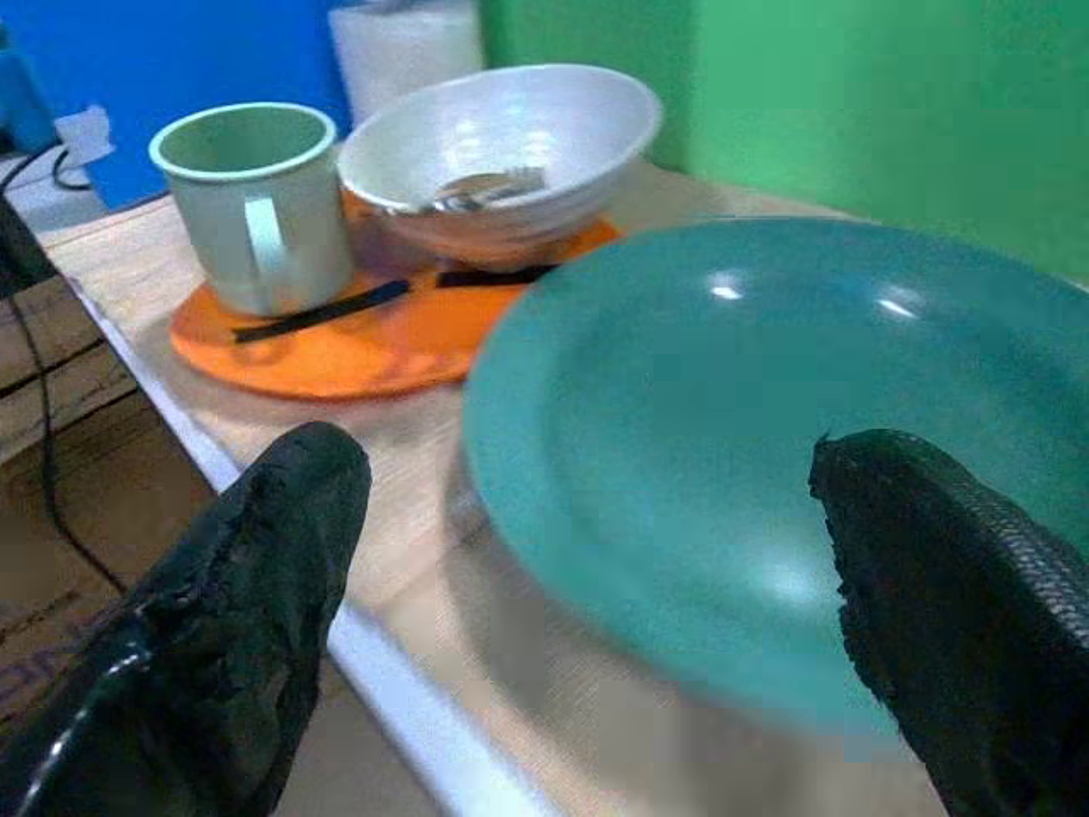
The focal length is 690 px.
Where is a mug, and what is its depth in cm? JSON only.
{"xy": [247, 247], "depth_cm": 30.0}
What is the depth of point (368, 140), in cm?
35.1
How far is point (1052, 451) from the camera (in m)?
0.216
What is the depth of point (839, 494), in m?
0.092
